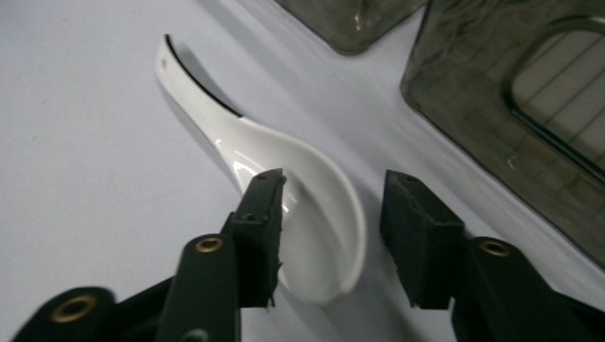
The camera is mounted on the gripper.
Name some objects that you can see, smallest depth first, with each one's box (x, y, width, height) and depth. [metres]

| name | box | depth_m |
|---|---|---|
| transparent gray plastic container | [401, 0, 204, 268] | 0.080 |
| white ceramic spoon | [156, 36, 211, 269] | 0.111 |
| transparent gray plastic container | [275, 0, 152, 54] | 0.126 |

